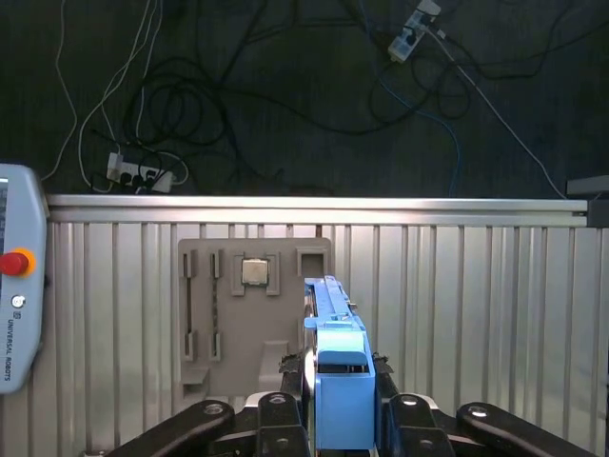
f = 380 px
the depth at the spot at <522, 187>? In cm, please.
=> Looks like 135.3 cm.
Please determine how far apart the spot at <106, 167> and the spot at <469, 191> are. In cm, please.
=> They're about 130.6 cm apart.
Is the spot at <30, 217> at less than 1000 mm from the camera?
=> Yes.
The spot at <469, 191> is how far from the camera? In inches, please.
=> It's 53.2 in away.
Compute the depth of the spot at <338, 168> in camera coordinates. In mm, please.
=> Its depth is about 1339 mm.
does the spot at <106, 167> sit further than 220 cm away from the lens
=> No.
